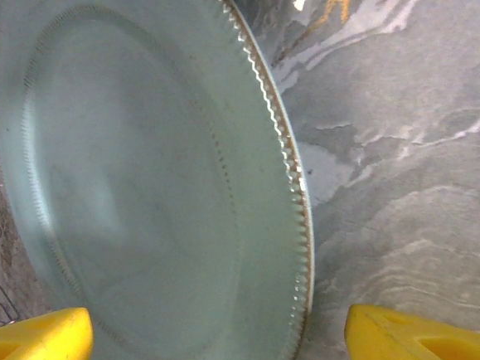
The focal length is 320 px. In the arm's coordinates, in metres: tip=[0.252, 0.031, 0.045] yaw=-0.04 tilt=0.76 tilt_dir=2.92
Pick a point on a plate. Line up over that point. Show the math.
Plate: pixel (151, 165)
Going straight down, the gripper lands at: (278, 278)
Gap right in the picture ≈ -0.066 m
Gap up in the picture ≈ 0.032 m
Picture right, in the arm's axes = (cos(yaw), sin(yaw)) = (cos(-0.04), sin(-0.04)) = (0.999, -0.040)
Picture up, in the arm's axes = (-sin(yaw), cos(yaw)) = (0.040, 0.999)
Move = gap right * picture right + gap up * picture up = -0.066 * (0.999, -0.040) + 0.032 * (0.040, 0.999) = (-0.065, 0.035) m
Goal = tip + move = (0.252, 0.031) + (-0.065, 0.035) = (0.187, 0.066) m
Distance to move = sqrt((-0.065)^2 + 0.035^2) = 0.074 m
Already lined up (within 0.02 m)? 0.074 >= 0.02, so no
